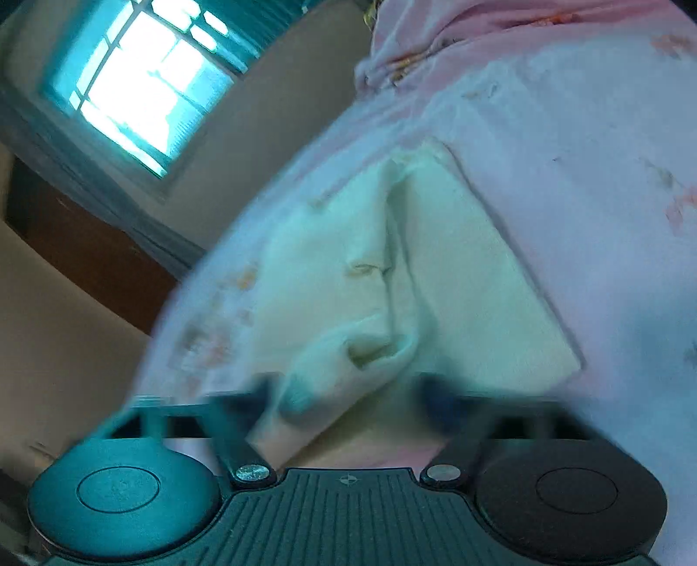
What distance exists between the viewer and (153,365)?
0.89 m

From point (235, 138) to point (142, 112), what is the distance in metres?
0.72

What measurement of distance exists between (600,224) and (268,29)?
2.34m

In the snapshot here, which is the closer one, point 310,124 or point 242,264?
point 242,264

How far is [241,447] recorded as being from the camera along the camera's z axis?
2.59 inches

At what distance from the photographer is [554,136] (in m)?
0.18

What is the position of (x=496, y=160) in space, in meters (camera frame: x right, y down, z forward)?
(0.117, -0.111, 0.218)

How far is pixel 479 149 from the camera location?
0.24 meters

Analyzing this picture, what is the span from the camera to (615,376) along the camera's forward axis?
9.5 cm

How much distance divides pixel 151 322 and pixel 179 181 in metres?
1.28

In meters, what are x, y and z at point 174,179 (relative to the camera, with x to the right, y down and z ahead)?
(-1.018, -0.721, 1.612)

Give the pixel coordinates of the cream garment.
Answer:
(392,270)

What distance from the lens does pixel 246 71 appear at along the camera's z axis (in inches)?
50.42

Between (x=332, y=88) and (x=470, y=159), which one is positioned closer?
(x=470, y=159)

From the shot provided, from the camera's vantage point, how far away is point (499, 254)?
0.556 feet

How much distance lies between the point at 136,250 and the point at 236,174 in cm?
93.4

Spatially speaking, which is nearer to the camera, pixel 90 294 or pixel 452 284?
pixel 452 284

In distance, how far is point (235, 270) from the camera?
651 mm
